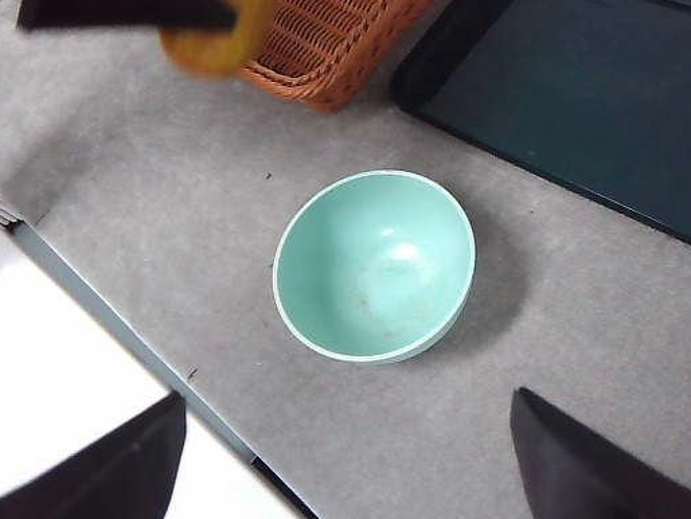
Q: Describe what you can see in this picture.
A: A round, empty bowl sits near the middle of the view, with part of a woven basket and a dark flat object with a raised edge behind it. A blurry yellow-orange object is near the top left, close to a dark shape that comes in from the edge. Dark gripper parts show at the bottom corners.
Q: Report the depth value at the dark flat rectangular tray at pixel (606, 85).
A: Roughly 40.2 cm.
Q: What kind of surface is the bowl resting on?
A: A flat, mottled grey surface.
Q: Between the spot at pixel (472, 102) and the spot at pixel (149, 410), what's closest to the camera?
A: It's the spot at pixel (149, 410).
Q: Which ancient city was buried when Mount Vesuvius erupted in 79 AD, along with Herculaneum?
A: The city of Pompeii was buried by that eruption.
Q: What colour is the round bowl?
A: The bowl is a pale mint green.
